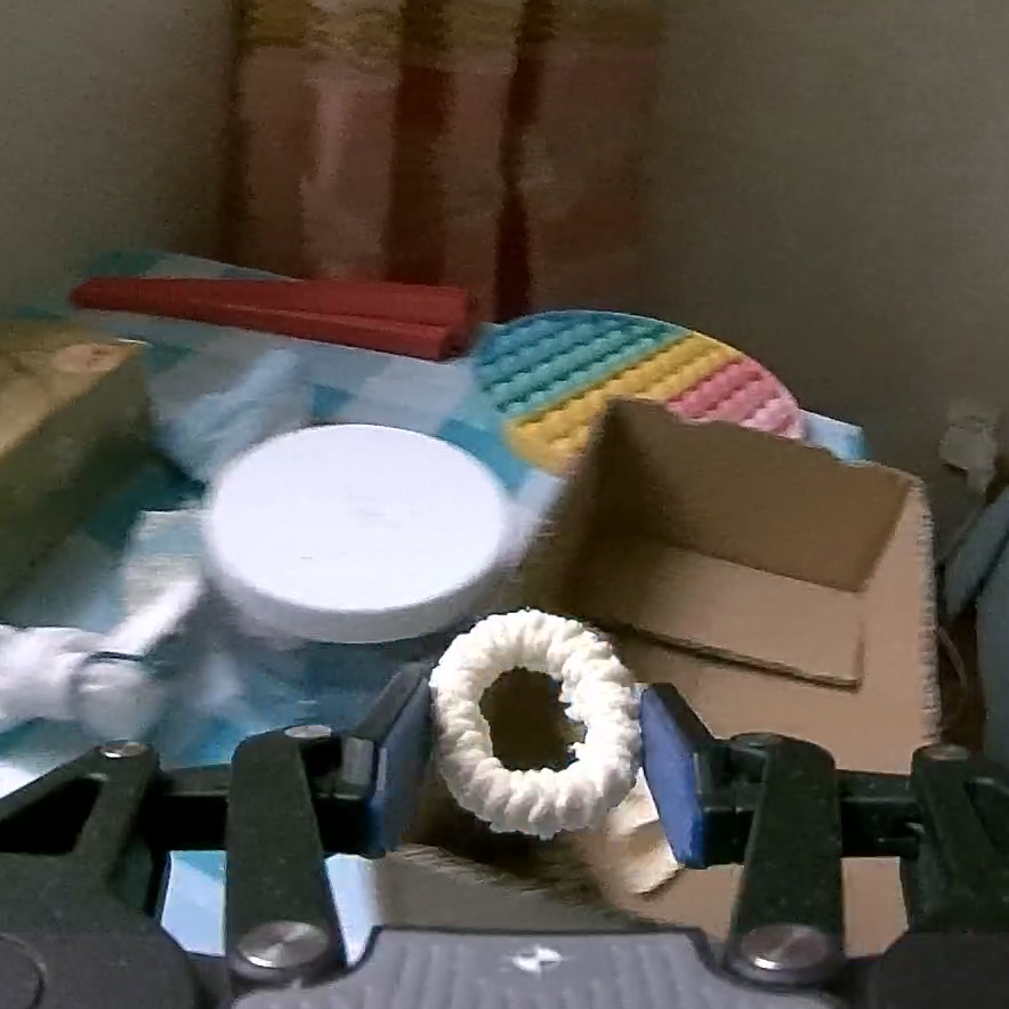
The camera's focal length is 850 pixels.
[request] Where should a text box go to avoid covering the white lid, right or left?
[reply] Right
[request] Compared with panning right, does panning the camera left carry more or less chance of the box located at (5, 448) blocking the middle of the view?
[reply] More
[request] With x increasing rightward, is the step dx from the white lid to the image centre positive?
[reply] Yes
